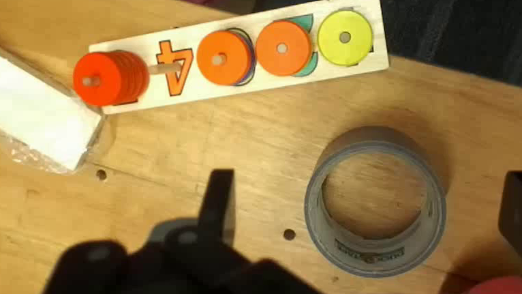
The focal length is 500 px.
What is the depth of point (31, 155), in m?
0.409
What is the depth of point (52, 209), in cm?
42.0
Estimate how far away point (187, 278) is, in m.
0.106
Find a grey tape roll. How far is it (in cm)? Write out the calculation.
Location: (375, 258)
Edge pixels: (314, 243), (430, 166)
Span in the image = sqrt((430 - 314)**2 + (243 - 166)**2) = 139 px
Physical span ~ 9.0 cm
Depth = focal length * physical span / span in the image = 500 * 9.0 / 139 = 32.4 cm
